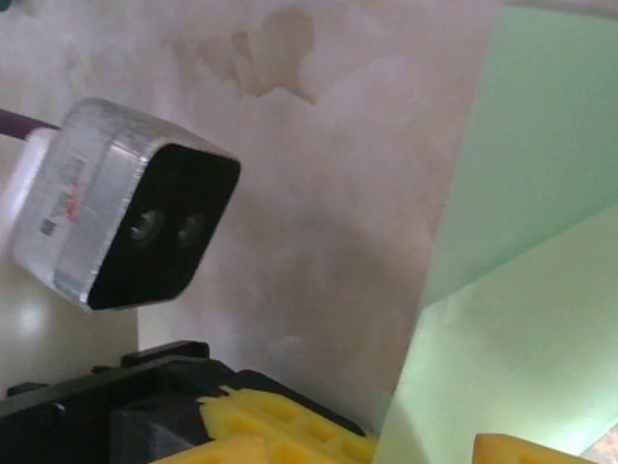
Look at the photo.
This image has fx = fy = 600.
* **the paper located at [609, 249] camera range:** 11.2 centimetres
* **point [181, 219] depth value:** 14.8 centimetres
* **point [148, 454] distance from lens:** 13.0 centimetres
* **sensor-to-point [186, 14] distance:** 21.6 centimetres
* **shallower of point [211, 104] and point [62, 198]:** point [62, 198]
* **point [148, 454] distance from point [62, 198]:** 5.8 centimetres
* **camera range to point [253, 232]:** 19.9 centimetres
